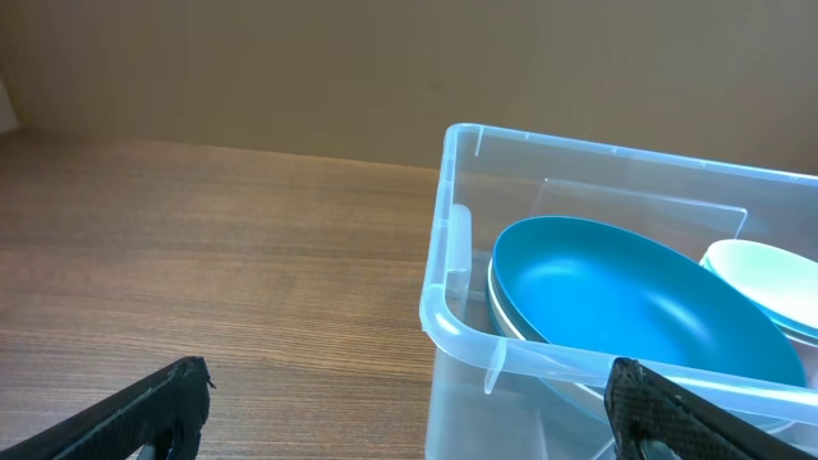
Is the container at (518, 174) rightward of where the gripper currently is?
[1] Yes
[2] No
[1] Yes
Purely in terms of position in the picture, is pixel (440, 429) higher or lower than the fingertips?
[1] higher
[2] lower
[2] lower
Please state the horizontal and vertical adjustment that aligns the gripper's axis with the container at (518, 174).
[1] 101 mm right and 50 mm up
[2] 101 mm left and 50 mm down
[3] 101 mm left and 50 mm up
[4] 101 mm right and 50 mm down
[4] 101 mm right and 50 mm down
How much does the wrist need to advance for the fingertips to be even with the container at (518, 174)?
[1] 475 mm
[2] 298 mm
[2] 298 mm
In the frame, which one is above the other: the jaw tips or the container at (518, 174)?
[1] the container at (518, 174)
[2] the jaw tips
[1] the container at (518, 174)
